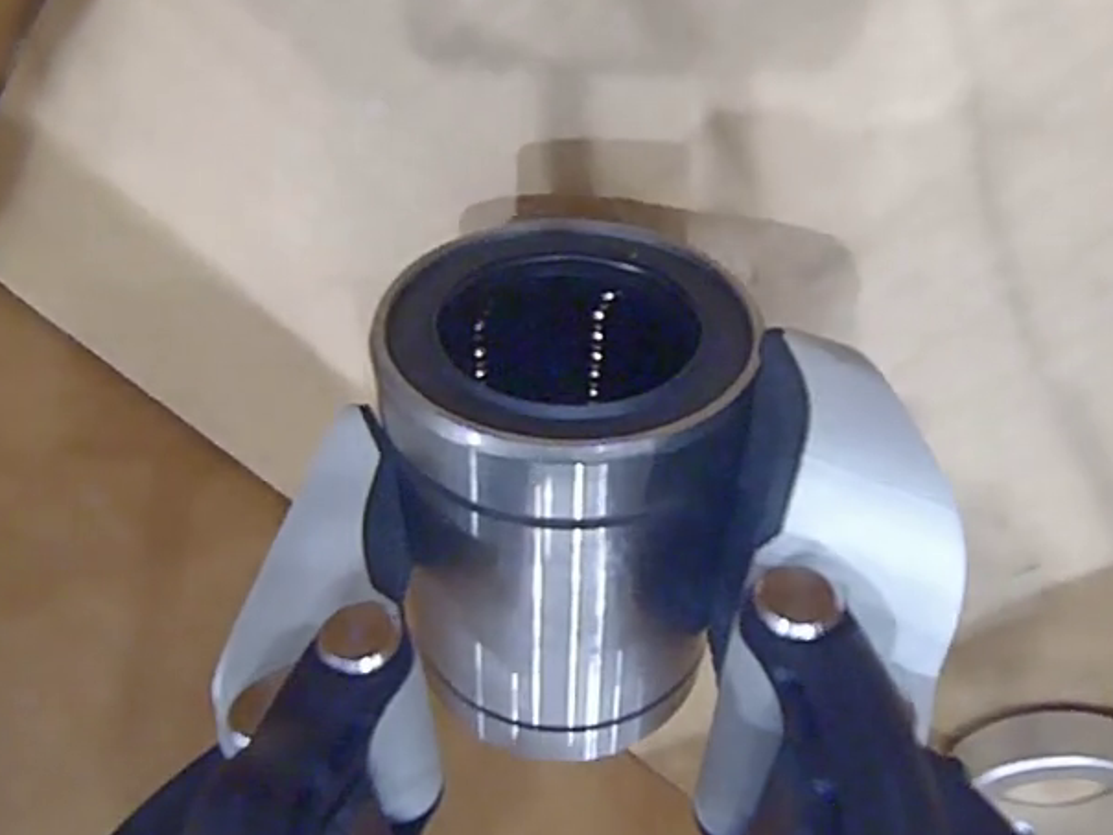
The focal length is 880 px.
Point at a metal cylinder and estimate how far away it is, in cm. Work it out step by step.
Position in the image: (559, 373)
Endpoints: (504, 745), (583, 223)
Size in the image = √((583 - 504)² + (745 - 223)²) = 528 px
Physical size ≈ 7.2 cm
Distance from the camera = focal length · physical size / size in the image = 880 · 7.2 / 528 = 12.0 cm
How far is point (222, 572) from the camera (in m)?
0.181
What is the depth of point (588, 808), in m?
0.220
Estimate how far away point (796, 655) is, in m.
0.085
